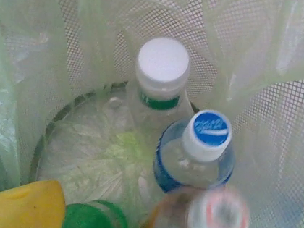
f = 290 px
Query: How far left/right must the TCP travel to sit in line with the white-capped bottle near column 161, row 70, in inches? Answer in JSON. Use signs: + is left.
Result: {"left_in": 0.6}
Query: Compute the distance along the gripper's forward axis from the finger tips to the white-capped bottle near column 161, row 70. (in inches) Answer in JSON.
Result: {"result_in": 4.4}
